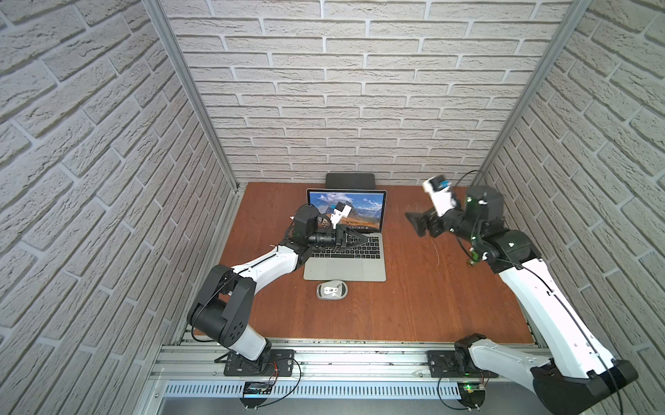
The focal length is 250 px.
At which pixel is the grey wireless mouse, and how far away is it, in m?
(335, 289), 0.863 m
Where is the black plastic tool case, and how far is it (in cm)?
(334, 181), 118.6 cm
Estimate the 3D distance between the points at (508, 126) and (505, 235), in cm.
71.4
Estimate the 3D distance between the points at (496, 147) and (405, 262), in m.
0.624
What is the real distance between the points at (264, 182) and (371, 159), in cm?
53.9
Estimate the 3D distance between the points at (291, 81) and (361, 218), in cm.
56.0
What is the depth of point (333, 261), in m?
0.966
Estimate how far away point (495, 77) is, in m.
0.871
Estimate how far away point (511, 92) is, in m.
0.911
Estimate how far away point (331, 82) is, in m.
0.885
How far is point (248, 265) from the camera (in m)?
0.524
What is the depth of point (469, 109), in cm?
96.6
